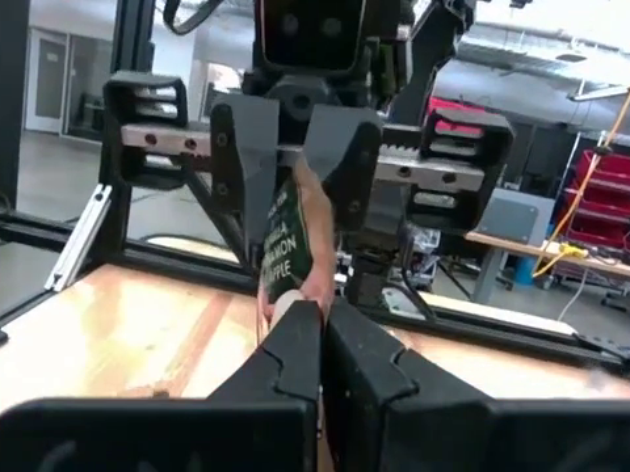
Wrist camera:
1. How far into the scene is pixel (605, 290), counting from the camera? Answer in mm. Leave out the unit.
4002
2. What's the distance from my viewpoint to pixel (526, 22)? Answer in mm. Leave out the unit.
4126
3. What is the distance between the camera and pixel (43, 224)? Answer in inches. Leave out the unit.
23.1
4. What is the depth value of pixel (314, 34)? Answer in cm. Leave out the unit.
19.9
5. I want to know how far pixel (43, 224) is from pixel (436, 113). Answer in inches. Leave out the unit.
23.3
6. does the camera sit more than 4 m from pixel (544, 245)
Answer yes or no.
No.
